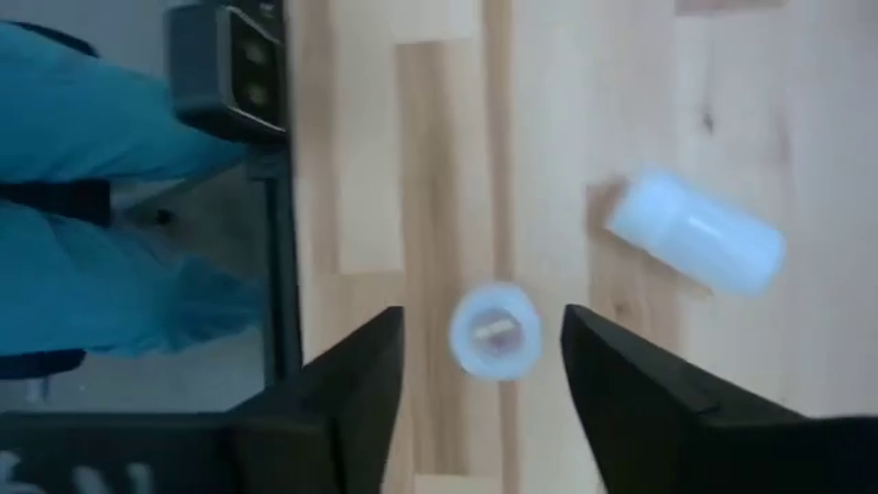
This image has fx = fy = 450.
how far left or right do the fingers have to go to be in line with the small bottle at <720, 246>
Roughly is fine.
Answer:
Around 10 centimeters to the right.
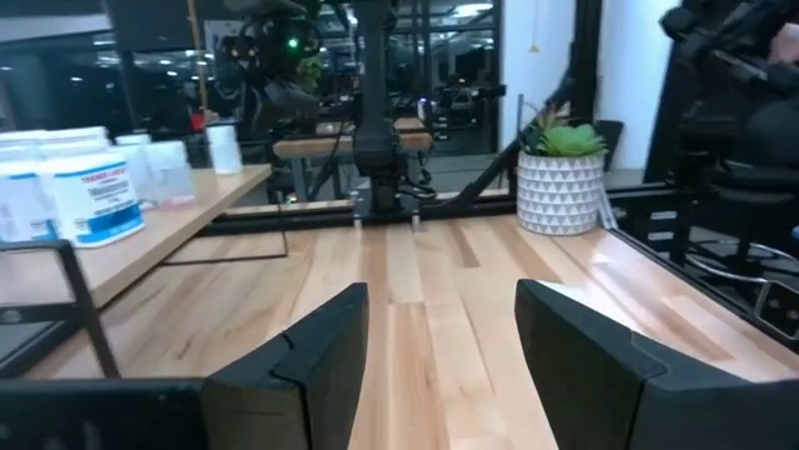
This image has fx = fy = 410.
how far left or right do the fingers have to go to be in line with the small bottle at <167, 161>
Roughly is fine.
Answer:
Around 23 centimeters to the left.
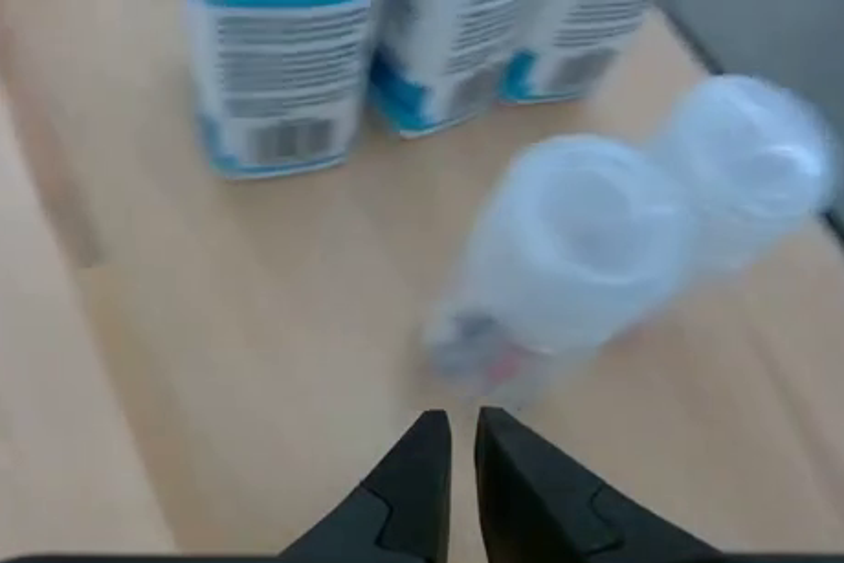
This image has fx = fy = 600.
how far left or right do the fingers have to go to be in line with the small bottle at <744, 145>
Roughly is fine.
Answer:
Around 5 centimeters to the right.
